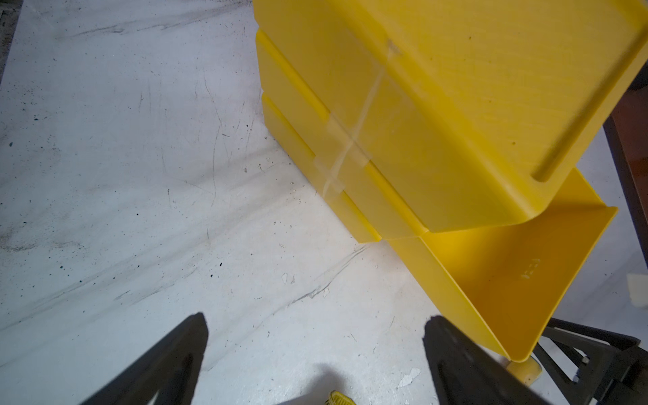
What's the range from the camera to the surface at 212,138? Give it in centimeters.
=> I'd estimate 31.1 centimeters.
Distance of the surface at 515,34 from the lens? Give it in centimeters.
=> 12.5 centimeters or so.
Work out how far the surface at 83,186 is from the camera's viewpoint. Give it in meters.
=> Approximately 0.273 meters.
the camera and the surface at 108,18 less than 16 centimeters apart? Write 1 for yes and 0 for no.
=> 0
